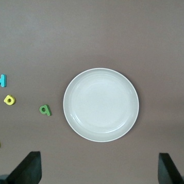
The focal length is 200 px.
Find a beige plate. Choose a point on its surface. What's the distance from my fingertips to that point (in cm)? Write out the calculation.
Where the fingertips would meet: pixel (101, 157), depth ~ 16.4 cm
Beige plate: pixel (101, 105), depth ~ 54.1 cm
Forward = object depth - fingertip depth = 54.1 - 16.4 = 37.7 cm
Right of the fingertips ~ -2.4 cm
Down from the fingertips ~ -0.4 cm
Distance = sqrt(forward**2 + right**2 + down**2) = sqrt(37.7**2 + (-2.4)**2 + (-0.4)**2) = 37.8 cm
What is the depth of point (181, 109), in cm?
53.6
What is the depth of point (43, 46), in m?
0.532
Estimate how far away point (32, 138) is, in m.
0.569
